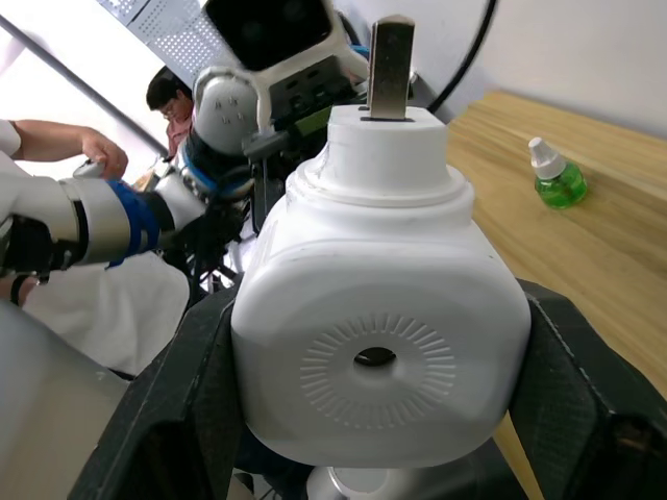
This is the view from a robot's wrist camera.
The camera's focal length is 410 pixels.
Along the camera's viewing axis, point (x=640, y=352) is 30.2 cm out.
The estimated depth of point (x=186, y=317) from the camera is 7.8 cm.
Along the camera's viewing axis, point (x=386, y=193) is 7.1 cm out.
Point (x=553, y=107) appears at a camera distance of 56.1 cm.
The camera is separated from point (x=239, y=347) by 7.5 cm.
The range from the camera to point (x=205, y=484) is 6.2 cm.
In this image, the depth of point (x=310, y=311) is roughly 7.1 cm.
